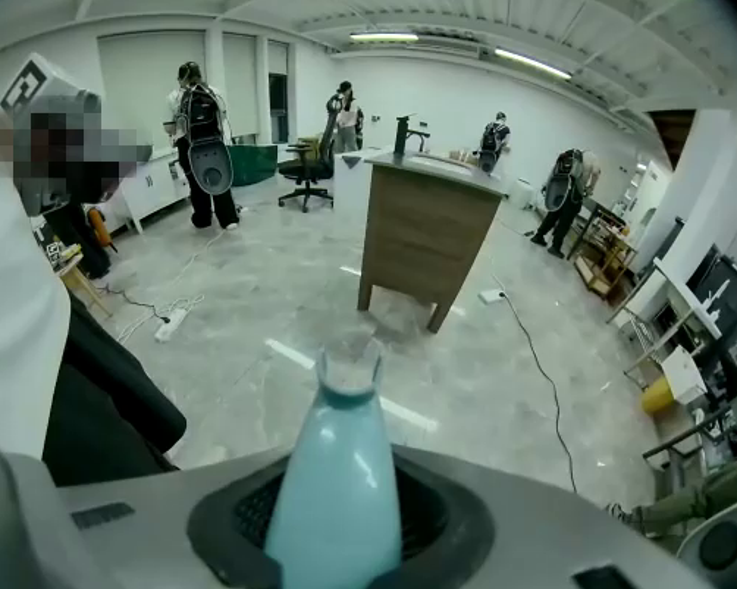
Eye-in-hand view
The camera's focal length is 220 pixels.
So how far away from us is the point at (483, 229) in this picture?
around 30.1 in
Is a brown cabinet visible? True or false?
true
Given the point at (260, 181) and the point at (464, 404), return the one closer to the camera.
the point at (464, 404)
